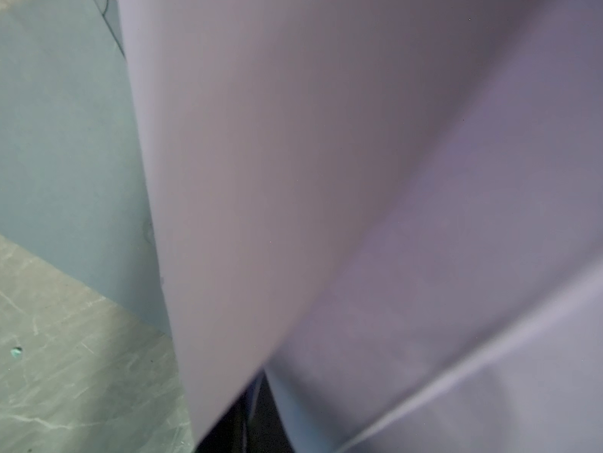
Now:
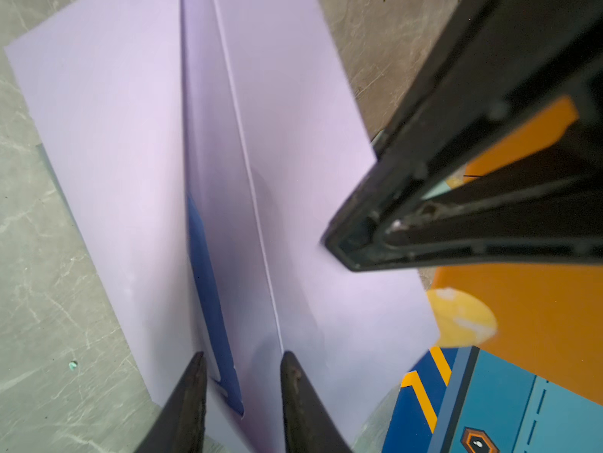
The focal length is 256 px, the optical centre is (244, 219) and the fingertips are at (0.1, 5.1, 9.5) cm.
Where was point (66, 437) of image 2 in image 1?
[7, 417]
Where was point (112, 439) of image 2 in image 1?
[61, 415]
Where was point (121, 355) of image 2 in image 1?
[75, 339]
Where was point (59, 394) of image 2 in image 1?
out of view
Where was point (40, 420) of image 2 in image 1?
out of view
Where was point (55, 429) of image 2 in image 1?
out of view
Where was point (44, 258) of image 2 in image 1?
out of view
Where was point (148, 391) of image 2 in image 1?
[103, 371]
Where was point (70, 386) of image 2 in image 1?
[12, 371]
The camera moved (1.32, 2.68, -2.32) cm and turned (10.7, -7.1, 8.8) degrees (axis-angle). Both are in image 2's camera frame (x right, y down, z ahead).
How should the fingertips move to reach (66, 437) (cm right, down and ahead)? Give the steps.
In image 1: (7, 417)
Lens distortion: small
Without the rotation = (7, 417) rotated by (-10.7, 7.1, -8.8) degrees = (61, 517)
Shift in y = 517 - 437 = 80 px
Pixels from centre = 517 - 219 = 298 px
Depth = (focal length · move down - pixels from centre · move ahead) / shift = (256 · 2.68 - 298 · (-2.32)) / 80 = (686.08 - (-691.36)) / 80 = 1377.44 / 80 = 17.2 cm
Right of the camera ≈ -11.9 cm
Down from the camera ≈ 13.7 cm
From the fingertips = (right, down, depth) - fingertips = (-11.9, 13.7, 17.2) - (0.1, 5.1, 9.5) = (-12.0, 8.6, 7.7) cm
Would closing now pinch that exact spot? no
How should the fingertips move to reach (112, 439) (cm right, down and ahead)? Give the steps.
In image 1: (61, 415)
Lens distortion: small
Without the rotation = (61, 415) rotated by (-10.7, 7.1, -8.8) degrees = (115, 512)
Shift in y = 512 - 439 = 73 px
Pixels from centre = 512 - 219 = 293 px
Depth = (focal length · move down - pixels from centre · move ahead) / shift = (256 · 2.68 - 293 · (-2.32)) / 73 = (686.08 - (-679.76)) / 73 = 1365.84 / 73 = 18.7 cm
Right of the camera ≈ -9.5 cm
Down from the camera ≈ 15.0 cm
From the fingertips = (right, down, depth) - fingertips = (-9.5, 15.0, 18.7) - (0.1, 5.1, 9.5) = (-9.6, 9.9, 9.2) cm
Would closing now pinch that exact spot? no
